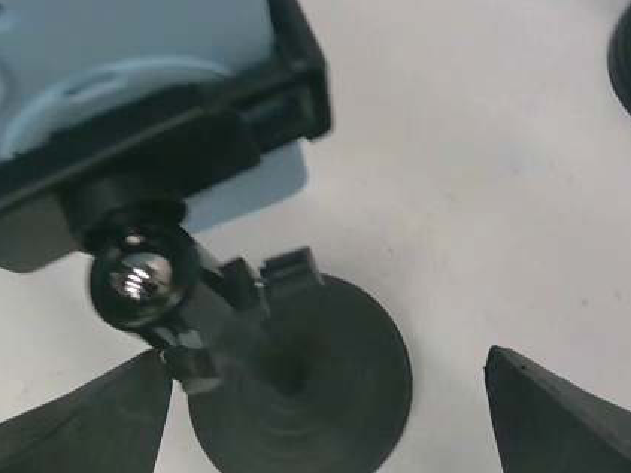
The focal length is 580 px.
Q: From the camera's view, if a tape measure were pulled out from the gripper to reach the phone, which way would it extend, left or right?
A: left
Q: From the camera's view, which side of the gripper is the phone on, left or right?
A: left
